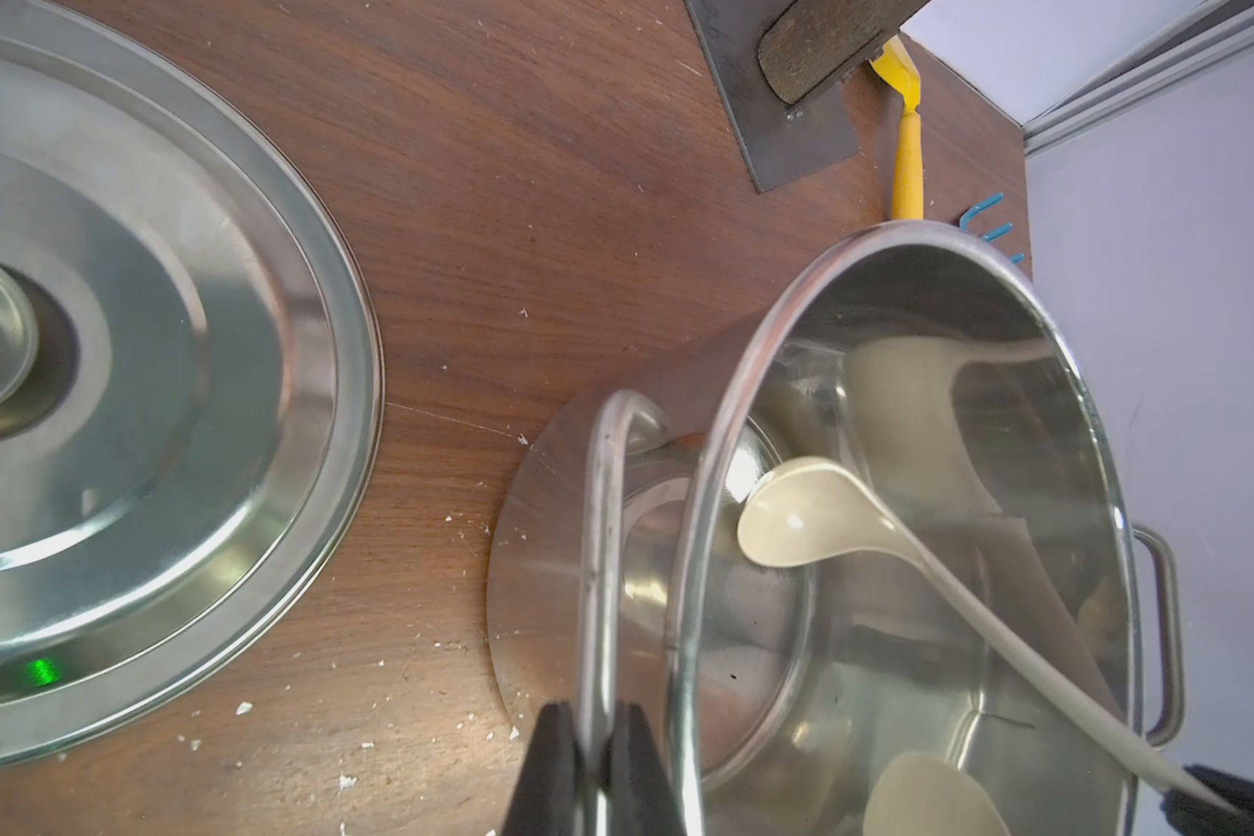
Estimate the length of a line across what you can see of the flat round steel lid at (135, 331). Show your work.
Actual span ≈ 25.4 cm
Opposite edges: (135, 43), (135, 717)
Span in the image = 717 − 43 = 674 px
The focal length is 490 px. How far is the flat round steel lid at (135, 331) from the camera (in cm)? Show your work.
Depth = focal length × actual span / span in the image = 490 × 25.4 / 674 = 18.5 cm
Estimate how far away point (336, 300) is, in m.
0.231
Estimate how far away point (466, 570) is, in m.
0.254
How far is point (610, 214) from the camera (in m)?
0.323
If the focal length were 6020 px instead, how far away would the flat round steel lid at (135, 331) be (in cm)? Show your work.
Depth = focal length × actual span / span in the image = 6020 × 25.4 / 674 = 226.9 cm
